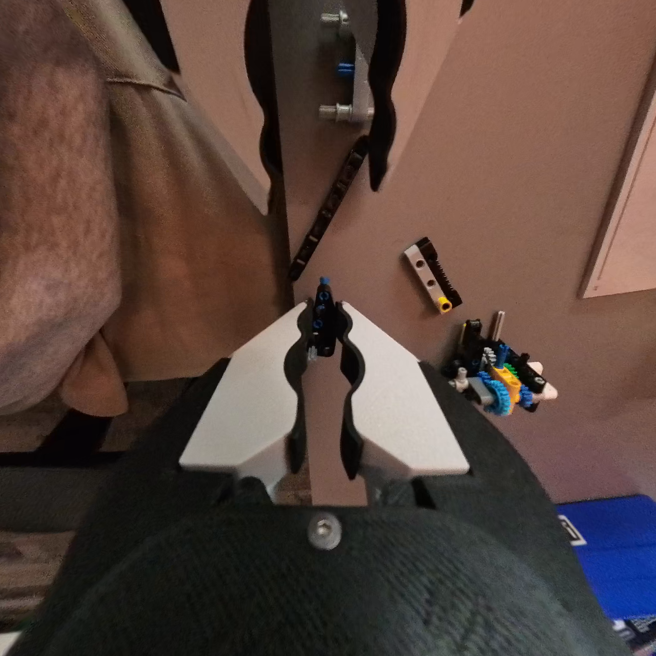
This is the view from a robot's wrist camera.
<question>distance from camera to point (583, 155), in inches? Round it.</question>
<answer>That's 7 inches.</answer>
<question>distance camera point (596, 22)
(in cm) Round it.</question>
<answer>Approximately 14 centimeters.</answer>
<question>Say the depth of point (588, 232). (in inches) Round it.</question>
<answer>Its depth is about 7 inches.</answer>
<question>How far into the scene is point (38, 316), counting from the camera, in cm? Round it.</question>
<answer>Point (38, 316) sits about 15 centimeters away.</answer>
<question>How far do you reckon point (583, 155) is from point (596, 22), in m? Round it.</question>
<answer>It's about 0.06 meters.</answer>
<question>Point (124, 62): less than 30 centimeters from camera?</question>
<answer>Yes</answer>
